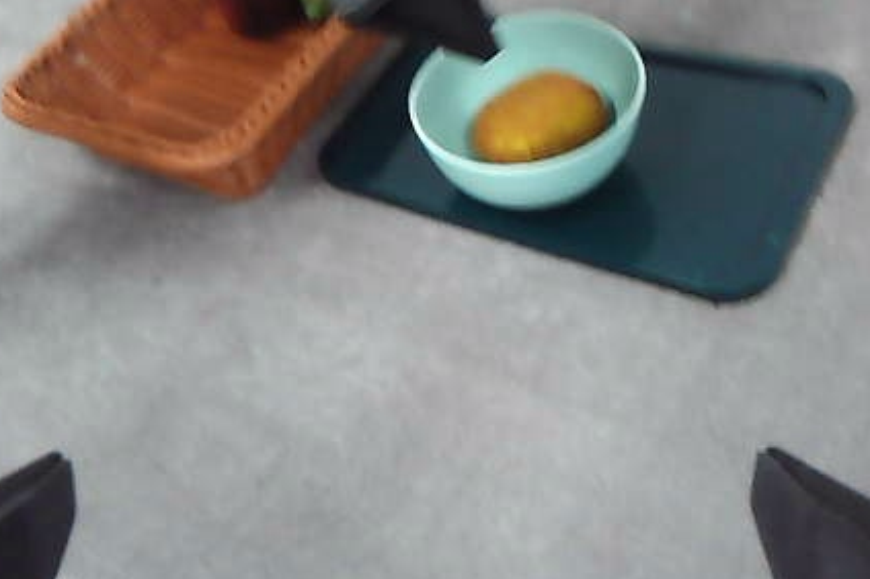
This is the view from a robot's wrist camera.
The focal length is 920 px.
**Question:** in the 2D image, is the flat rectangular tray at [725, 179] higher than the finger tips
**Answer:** Yes.

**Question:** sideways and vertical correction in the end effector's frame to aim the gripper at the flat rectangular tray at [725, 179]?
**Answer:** Right 16.1 centimeters / down 6.3 centimeters.

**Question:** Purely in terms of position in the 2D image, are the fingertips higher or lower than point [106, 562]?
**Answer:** Higher.

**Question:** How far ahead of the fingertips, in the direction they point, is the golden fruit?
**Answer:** About 36.4 centimeters.

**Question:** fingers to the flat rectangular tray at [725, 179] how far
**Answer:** About 39.4 centimeters.

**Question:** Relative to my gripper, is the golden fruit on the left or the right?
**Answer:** Right.

